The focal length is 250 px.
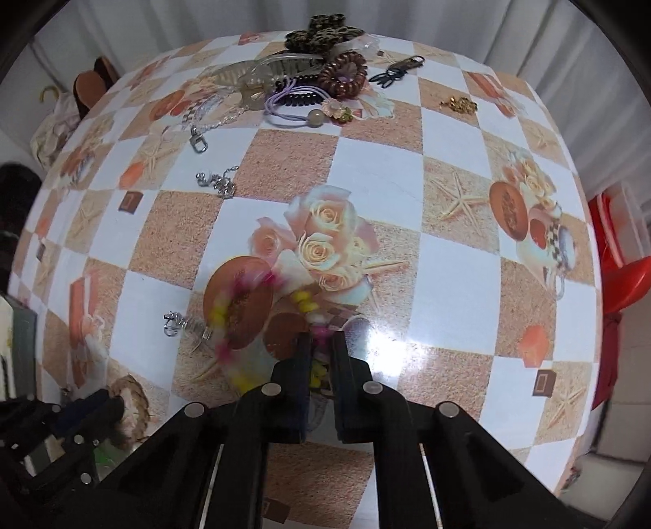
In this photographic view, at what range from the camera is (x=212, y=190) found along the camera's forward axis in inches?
6.22

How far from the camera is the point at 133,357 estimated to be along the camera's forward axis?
0.428 ft

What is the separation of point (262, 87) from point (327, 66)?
0.060 metres

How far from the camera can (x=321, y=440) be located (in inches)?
4.63

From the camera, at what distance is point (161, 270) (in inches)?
5.69

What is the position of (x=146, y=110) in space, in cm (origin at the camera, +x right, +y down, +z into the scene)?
(-20.7, -20.0, 19.6)

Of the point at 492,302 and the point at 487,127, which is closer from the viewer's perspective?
the point at 492,302

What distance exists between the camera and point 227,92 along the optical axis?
0.190 metres

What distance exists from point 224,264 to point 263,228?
33mm

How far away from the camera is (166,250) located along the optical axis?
5.82 inches

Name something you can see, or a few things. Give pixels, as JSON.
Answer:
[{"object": "beaded bracelet", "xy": [244, 322]}]

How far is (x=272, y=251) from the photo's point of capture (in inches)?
5.71

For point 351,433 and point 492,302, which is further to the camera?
point 492,302

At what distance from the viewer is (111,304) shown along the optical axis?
0.140m

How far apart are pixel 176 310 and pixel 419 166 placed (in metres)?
0.192

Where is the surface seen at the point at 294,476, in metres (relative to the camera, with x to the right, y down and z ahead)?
(-0.014, 0.116, 0.112)

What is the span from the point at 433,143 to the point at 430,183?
1.76 inches

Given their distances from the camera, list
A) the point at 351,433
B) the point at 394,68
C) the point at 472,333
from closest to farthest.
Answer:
the point at 351,433 < the point at 472,333 < the point at 394,68
